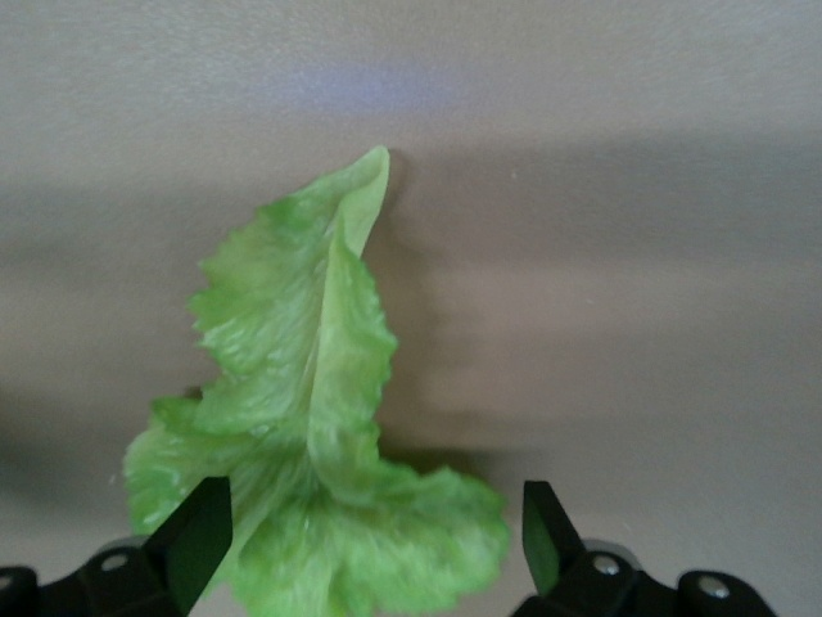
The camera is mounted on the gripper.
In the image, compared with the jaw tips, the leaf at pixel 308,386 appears higher.
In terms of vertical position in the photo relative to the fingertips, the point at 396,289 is further up.
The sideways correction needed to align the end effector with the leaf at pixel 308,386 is 1.9 cm left.
